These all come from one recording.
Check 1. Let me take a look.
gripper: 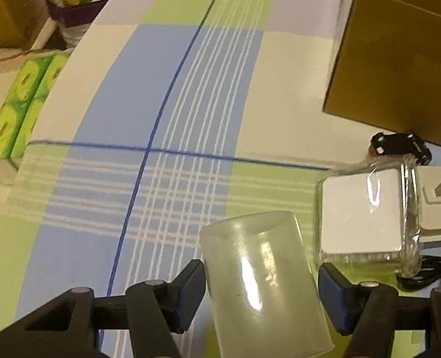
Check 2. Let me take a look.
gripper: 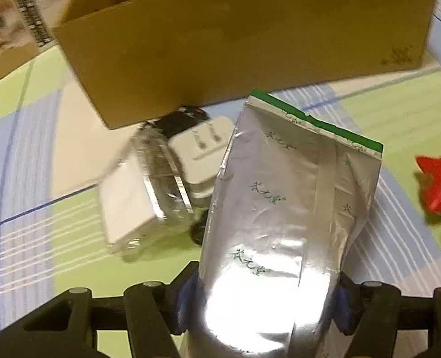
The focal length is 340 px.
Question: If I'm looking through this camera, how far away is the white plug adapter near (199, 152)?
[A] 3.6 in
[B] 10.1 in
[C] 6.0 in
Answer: [B]

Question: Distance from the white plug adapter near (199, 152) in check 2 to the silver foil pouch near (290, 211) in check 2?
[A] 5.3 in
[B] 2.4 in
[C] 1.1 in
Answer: [A]

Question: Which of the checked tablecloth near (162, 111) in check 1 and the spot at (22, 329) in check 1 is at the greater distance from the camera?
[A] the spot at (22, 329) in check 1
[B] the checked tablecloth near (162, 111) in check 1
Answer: [B]

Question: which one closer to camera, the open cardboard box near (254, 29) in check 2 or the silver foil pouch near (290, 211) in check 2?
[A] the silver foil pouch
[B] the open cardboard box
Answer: [A]

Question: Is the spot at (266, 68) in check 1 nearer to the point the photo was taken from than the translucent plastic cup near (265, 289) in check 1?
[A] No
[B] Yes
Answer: [A]

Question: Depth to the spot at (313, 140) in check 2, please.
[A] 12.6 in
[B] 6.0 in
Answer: [B]

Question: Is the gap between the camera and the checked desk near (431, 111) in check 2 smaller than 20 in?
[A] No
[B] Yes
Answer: [B]

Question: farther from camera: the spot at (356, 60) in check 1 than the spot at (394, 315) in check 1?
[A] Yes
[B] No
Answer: [A]

